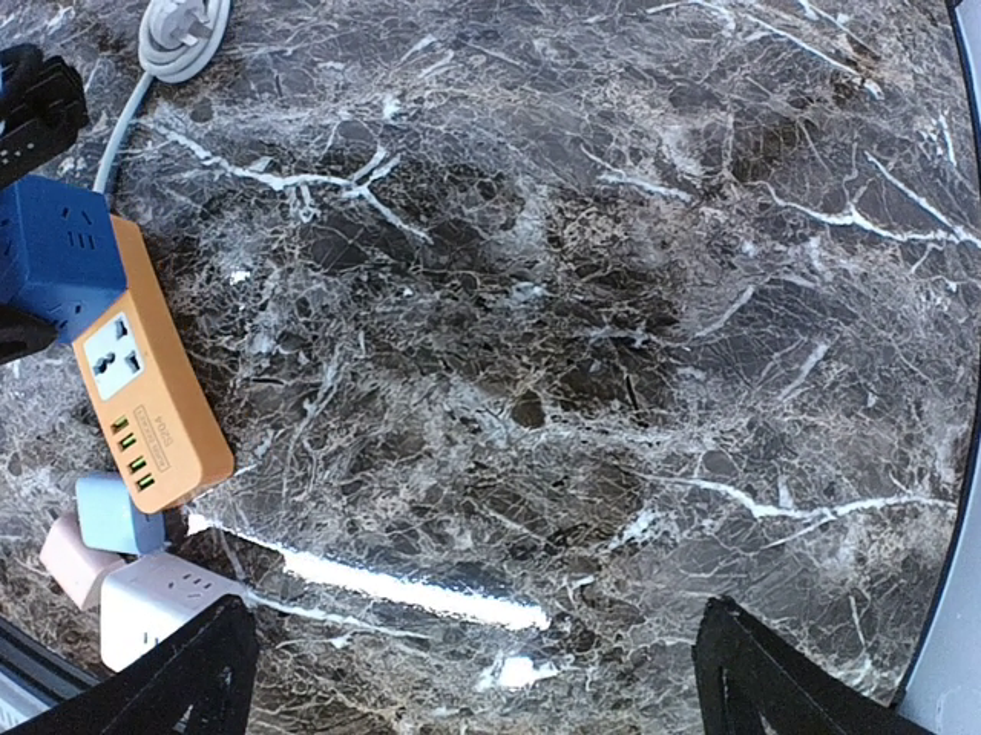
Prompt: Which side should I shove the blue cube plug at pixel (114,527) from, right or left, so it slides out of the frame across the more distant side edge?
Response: left

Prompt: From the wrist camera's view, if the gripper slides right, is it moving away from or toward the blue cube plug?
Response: away from

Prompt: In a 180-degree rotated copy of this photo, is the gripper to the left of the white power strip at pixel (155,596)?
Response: yes

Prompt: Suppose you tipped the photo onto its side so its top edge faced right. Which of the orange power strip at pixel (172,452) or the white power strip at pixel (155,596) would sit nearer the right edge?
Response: the orange power strip

